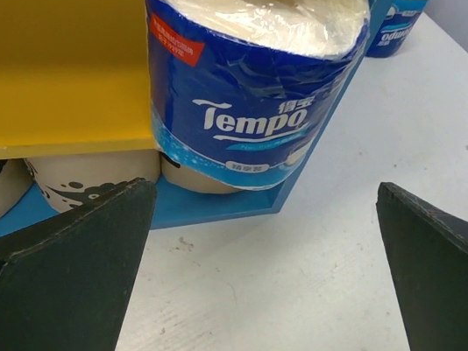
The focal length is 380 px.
Along the tool axis, the yellow board at 29,80 sits beyond the tool tip by 10.4cm.
Laterally, the yellow board at 29,80 lies away from the gripper tips by 15.6cm left.
